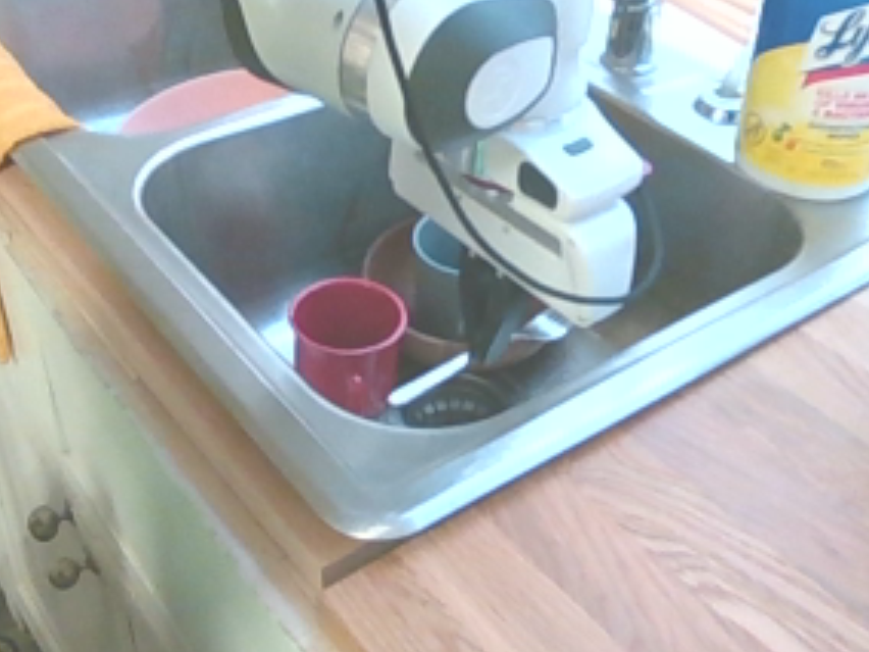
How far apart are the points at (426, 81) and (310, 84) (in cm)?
8.2
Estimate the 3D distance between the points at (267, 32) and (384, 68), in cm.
8.4
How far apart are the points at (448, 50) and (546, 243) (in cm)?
18.4
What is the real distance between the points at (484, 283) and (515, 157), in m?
0.137
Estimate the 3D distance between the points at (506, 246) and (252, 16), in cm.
22.4
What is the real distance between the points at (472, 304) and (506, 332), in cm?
3.1
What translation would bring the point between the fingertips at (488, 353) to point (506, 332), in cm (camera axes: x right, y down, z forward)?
1.1, -1.7, -2.4
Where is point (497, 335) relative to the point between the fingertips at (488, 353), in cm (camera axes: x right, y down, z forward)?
0.4, -1.5, -3.0
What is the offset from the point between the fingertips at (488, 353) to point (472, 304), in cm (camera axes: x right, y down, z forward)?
-1.3, -3.6, -2.7
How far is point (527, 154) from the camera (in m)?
0.698
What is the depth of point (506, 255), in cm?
76.9
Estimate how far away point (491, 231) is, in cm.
77.3
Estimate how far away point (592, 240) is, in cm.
70.1
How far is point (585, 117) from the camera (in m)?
0.726
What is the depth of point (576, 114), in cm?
71.7
